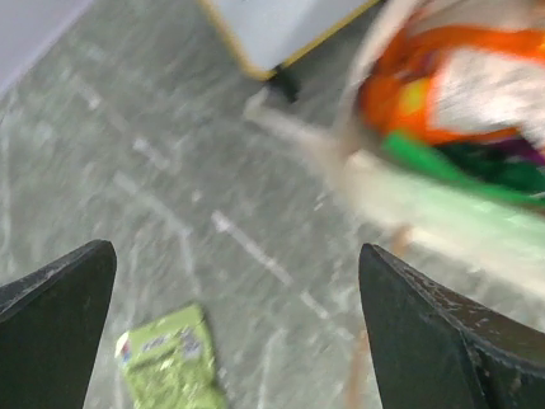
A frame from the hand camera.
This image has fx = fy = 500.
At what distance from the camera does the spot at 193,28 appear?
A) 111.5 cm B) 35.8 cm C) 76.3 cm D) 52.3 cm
D
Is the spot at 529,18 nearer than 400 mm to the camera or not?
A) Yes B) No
A
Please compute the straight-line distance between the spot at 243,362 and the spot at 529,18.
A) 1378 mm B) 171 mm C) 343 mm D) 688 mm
C
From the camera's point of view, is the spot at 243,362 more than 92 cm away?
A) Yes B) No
B
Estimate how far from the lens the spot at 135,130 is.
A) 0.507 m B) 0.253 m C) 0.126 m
A
